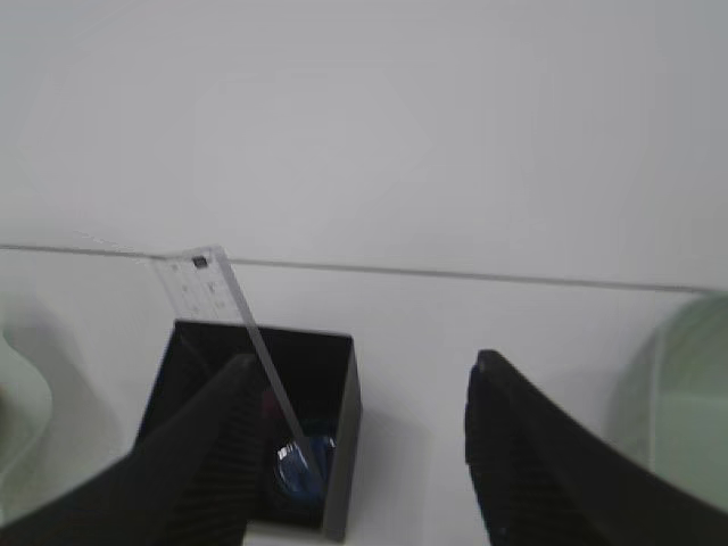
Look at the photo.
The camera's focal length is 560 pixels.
What distance is the spot at pixel (132, 230) from the camera at?
(a) 22.2 in (b) 14.4 in
(b) 14.4 in
Does the spot at pixel (304, 255) appear deeper in the image than the spot at pixel (443, 406)?
(a) Yes (b) No
(a) Yes
From this vantage point, how far off is the spot at pixel (243, 221)?
(a) 14.4 in (b) 65.0 in (c) 30.6 in (d) 6.8 in
(a) 14.4 in
What is the direct line distance between the spot at pixel (243, 221) and the spot at pixel (443, 406)?
(a) 9.6 in (b) 6.8 in (c) 19.2 in (d) 13.6 in
(b) 6.8 in
